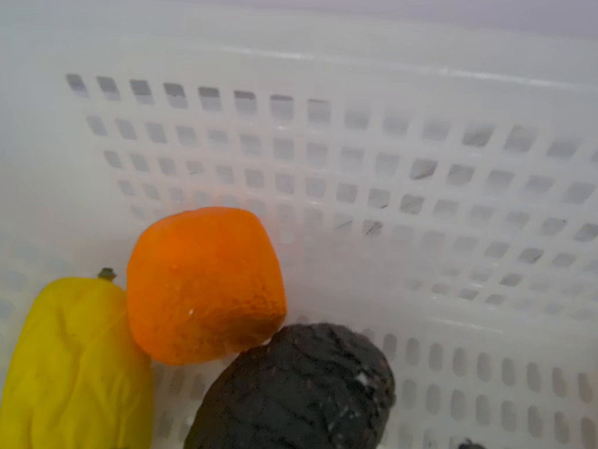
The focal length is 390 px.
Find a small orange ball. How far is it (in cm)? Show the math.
Position in the image: (204, 293)
Edges: (126, 301), (280, 269)
Apparent size = sqrt((280 - 126)^2 + (301 - 269)^2) = 157 px
True size ≈ 5.1 cm
Depth = focal length * true size / apparent size = 390 * 5.1 / 157 = 12.7 cm
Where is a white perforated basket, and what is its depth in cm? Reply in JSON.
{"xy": [549, 208], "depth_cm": 11.5}
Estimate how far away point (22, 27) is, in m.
0.11
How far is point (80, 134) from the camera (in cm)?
13.1
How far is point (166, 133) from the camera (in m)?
0.12
